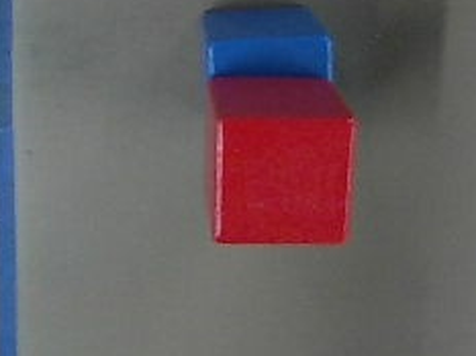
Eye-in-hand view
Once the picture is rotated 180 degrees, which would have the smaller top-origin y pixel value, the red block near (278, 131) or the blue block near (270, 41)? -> the red block
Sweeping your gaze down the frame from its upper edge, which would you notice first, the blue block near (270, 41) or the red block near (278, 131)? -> the blue block
